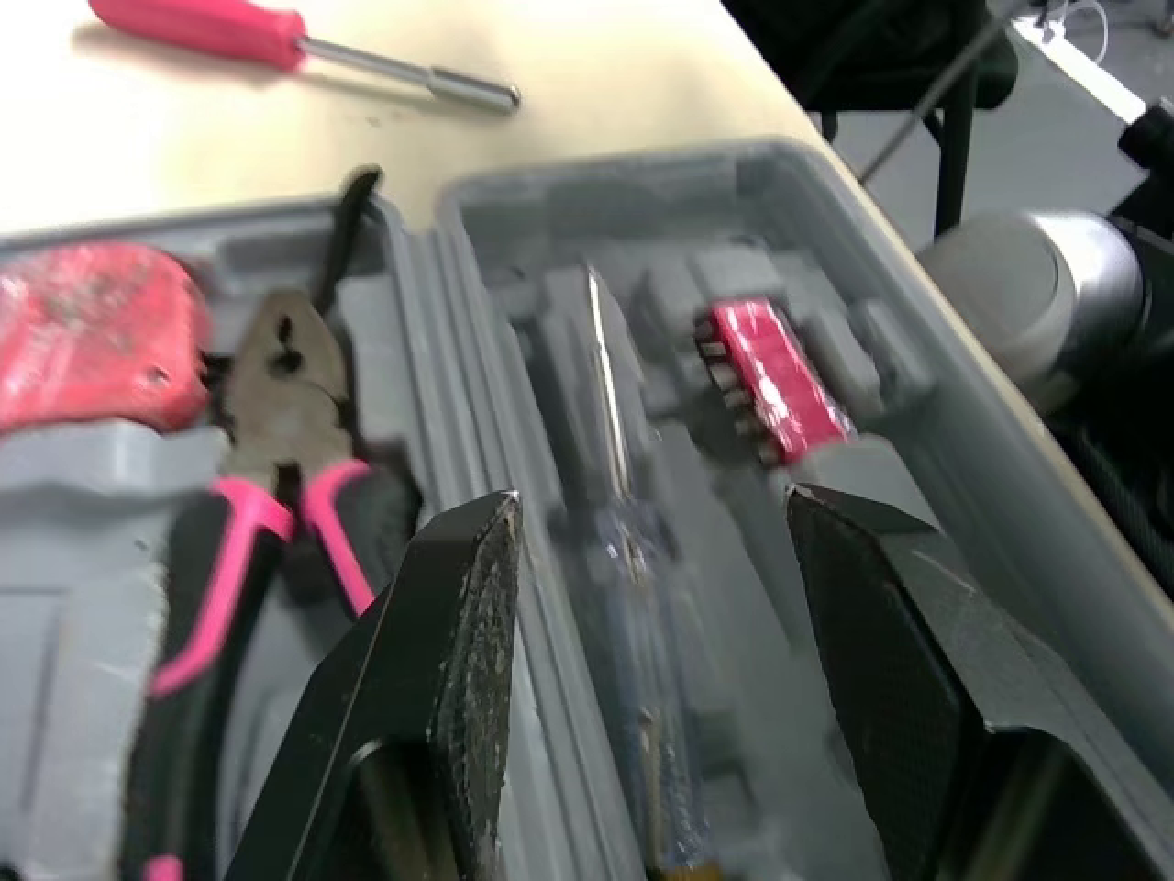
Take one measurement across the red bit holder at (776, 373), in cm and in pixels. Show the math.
Physical span ≈ 2.2 cm
Edges: (728, 405), (804, 356)
Span in pixels = sqrt((804 - 728)^2 + (405 - 356)^2) = 90 px
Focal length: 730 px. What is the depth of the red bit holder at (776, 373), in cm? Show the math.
Distance = focal length * physical span / span in pixels = 730 * 2.2 / 90 = 17.8 cm
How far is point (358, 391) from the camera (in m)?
0.160
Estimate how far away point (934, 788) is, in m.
0.061
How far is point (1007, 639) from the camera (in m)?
0.062
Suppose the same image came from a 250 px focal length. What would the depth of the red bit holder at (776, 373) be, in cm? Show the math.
Distance = focal length * physical span / span in pixels = 250 * 2.2 / 90 = 6.1 cm
